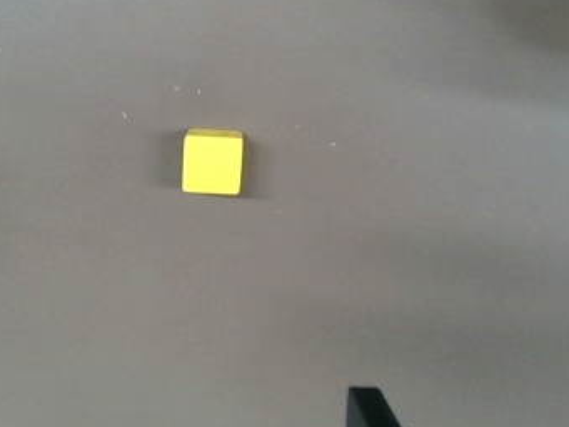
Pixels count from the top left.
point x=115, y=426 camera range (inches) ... 26
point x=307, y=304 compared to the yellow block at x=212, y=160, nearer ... yellow block at x=212, y=160
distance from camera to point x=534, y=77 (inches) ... 23
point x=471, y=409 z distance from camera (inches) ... 27
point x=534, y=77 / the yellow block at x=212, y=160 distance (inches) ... 12
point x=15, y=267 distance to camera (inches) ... 24
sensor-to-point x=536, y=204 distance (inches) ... 25
